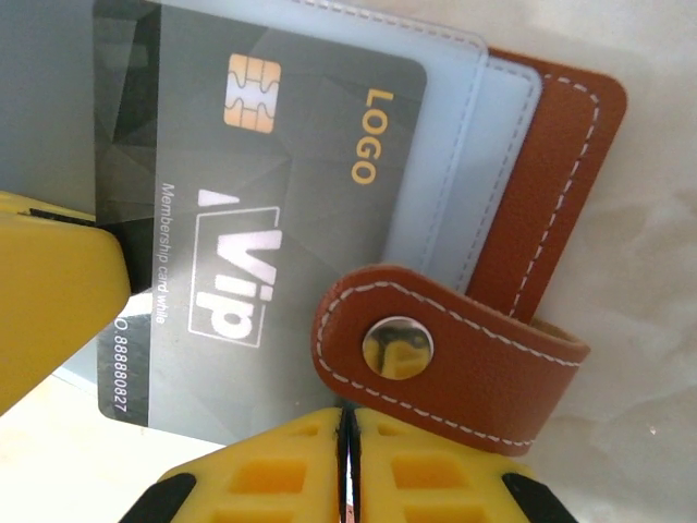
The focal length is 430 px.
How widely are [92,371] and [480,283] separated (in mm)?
99

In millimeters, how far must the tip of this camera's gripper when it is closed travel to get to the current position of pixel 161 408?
43

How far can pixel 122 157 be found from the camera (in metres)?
0.080

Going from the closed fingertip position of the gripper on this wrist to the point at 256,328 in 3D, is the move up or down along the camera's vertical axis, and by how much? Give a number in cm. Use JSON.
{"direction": "up", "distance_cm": 2.3}

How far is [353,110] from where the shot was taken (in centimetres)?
6.9

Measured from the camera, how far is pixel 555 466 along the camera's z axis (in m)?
0.085

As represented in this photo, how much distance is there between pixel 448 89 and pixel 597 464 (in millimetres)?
75

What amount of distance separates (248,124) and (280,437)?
5.4 centimetres

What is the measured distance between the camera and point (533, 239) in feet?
0.233

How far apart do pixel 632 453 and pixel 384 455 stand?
0.049 m

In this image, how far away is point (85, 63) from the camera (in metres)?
0.084

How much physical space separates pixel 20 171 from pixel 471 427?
0.107 metres

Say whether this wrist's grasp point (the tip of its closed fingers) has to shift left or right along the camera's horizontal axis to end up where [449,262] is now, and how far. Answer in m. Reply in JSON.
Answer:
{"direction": "right", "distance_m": 0.017}

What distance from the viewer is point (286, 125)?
7.1cm

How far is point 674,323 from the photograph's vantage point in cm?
7.3

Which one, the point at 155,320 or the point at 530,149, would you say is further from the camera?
the point at 155,320

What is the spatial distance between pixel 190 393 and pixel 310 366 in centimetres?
2.9

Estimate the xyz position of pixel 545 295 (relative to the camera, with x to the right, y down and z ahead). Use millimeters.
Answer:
(36, 5, 79)

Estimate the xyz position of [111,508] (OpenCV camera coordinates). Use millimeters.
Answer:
(-75, 77, 135)

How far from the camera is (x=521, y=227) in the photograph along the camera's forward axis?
7.1 cm

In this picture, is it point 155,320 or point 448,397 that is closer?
point 448,397

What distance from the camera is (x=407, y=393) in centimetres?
6.5

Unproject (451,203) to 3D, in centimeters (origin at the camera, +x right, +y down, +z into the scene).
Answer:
(1.7, -1.0, 7.1)

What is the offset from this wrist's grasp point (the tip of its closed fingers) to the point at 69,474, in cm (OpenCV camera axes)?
(-9.2, 3.3, 4.5)
